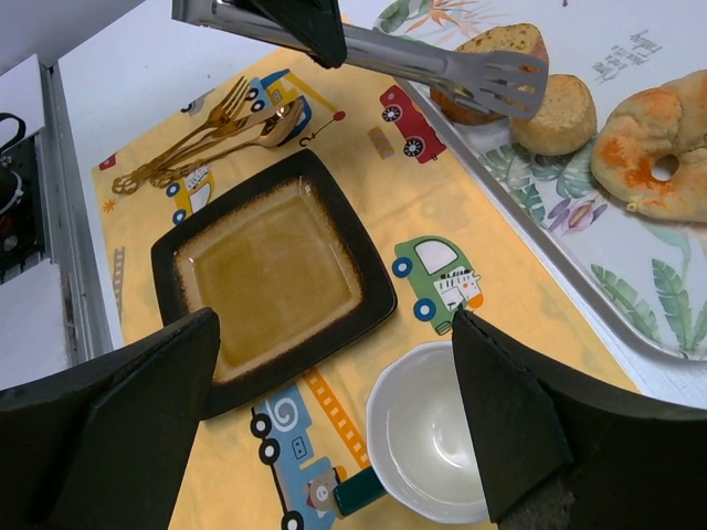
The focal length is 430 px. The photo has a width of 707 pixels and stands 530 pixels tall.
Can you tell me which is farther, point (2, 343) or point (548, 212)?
point (2, 343)

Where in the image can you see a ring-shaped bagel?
[652,126]

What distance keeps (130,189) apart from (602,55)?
0.510m

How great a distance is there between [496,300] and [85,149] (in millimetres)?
555

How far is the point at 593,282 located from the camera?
0.310 m

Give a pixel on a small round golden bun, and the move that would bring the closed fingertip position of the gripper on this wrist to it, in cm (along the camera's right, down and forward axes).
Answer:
(552, 114), offset (16.0, -13.8, 18.1)

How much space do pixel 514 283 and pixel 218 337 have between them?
0.252m

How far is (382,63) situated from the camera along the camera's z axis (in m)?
0.309

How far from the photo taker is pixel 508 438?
0.099m

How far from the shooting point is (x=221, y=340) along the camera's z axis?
1.268 feet

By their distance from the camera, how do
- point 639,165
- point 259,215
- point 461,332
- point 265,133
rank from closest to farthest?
1. point 461,332
2. point 639,165
3. point 259,215
4. point 265,133

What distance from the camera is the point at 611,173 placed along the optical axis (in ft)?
1.042

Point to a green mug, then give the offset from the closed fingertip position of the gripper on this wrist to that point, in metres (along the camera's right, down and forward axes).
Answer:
[425, 465], offset (0.044, 0.084, 0.074)

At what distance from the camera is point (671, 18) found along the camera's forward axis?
14.73 inches

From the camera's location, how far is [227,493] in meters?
0.340

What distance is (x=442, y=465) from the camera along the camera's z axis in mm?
232

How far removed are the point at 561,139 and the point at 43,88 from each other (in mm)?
736

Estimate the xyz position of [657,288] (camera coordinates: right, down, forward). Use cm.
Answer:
(21.4, 1.2, 30.1)

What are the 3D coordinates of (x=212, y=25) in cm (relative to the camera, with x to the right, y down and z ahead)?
(-9.3, -16.2, 28.3)

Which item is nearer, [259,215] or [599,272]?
[599,272]
